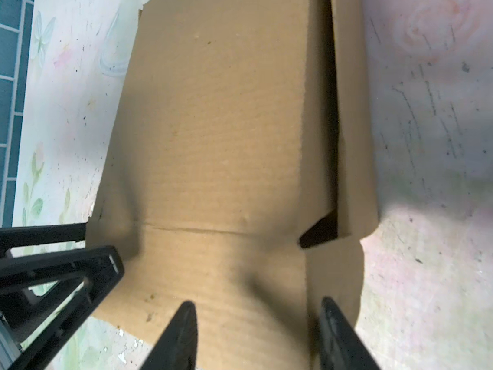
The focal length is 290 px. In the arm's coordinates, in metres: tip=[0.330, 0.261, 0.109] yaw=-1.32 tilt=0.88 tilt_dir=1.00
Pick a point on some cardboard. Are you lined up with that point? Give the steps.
Cardboard: at (237, 169)
Where the gripper would land if lowered vertically: (259, 311)
Error right in the image ≈ -0.014 m
Error up in the image ≈ 0.046 m
Image right, in the arm's axes = (cos(yaw), sin(yaw)) = (cos(-1.32), sin(-1.32)) = (0.248, -0.969)
Image up, in the arm's axes = (-sin(yaw), cos(yaw)) = (0.969, 0.248)
Move = error right × image right + error up × image up = -0.014 × (0.248, -0.969) + 0.046 × (0.969, 0.248) = (0.041, 0.025) m
Target = tip + move = (0.330, 0.261) + (0.041, 0.025) = (0.371, 0.286) m
Length of the move = √(0.041² + 0.025²) = 0.048 m
Lined up (within 0.02 m)? 0.048 ≥ 0.02, so no
